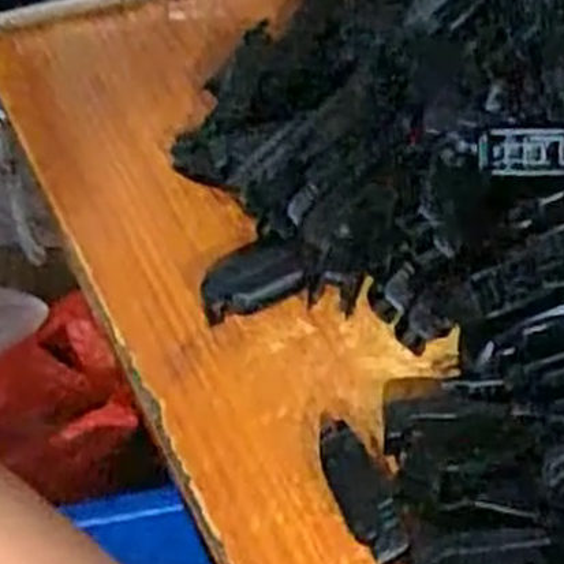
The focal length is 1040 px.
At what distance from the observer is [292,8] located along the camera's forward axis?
477 millimetres

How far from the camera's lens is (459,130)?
1.211ft

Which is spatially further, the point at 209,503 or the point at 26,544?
the point at 209,503

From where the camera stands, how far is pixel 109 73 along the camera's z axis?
48.2cm

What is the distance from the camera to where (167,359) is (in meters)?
0.392

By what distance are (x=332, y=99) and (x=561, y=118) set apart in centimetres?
9.5

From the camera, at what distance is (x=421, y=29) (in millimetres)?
407

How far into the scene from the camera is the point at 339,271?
39.5 centimetres

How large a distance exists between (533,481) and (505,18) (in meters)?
0.173

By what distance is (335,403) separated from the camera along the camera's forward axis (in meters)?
0.377

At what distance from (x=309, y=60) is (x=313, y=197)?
69 millimetres

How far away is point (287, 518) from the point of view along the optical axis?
1.160 feet

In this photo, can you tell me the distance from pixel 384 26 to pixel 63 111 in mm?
152

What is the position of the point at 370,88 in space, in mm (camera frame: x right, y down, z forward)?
(35, -77, 404)

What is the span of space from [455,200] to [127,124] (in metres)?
0.166

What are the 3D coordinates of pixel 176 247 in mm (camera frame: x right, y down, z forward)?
(-42, -14, 419)

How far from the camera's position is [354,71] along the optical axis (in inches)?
16.23

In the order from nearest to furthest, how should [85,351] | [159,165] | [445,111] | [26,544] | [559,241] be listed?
[26,544], [559,241], [445,111], [159,165], [85,351]

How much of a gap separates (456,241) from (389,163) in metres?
0.039

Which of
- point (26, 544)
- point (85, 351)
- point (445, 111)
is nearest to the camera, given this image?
point (26, 544)

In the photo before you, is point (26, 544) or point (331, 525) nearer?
point (26, 544)

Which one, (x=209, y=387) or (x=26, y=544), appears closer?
(x=26, y=544)

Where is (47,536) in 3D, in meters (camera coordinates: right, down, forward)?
(-0.067, 0.073, 0.309)
